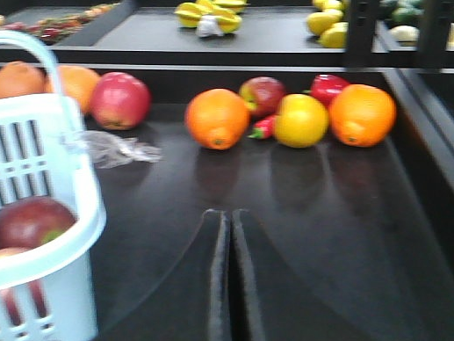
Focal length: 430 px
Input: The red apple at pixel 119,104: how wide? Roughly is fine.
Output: 10 cm
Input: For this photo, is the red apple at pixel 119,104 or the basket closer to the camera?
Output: The basket
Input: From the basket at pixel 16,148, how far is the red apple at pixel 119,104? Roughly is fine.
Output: 23 cm
